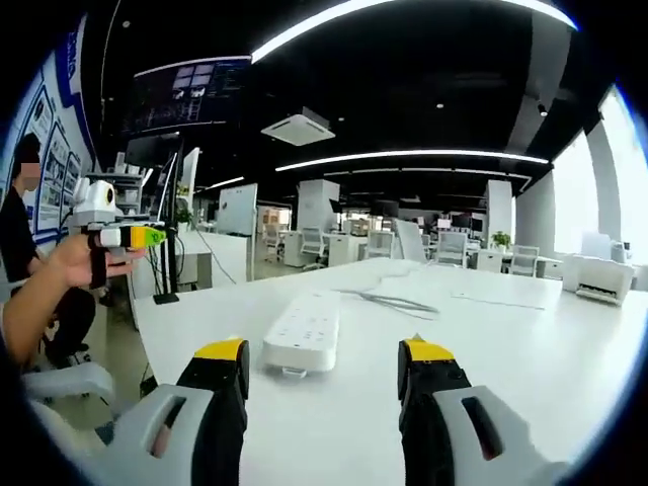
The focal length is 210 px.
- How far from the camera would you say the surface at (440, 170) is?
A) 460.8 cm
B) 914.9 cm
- A)
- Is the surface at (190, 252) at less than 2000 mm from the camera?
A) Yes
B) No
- A)
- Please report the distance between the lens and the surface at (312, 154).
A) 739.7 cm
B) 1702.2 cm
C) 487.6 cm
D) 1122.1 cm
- C)
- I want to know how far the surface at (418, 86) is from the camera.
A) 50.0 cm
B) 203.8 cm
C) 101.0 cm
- B)
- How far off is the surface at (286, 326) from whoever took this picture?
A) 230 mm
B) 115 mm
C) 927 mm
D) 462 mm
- A)
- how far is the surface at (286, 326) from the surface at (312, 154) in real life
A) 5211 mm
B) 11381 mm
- A)
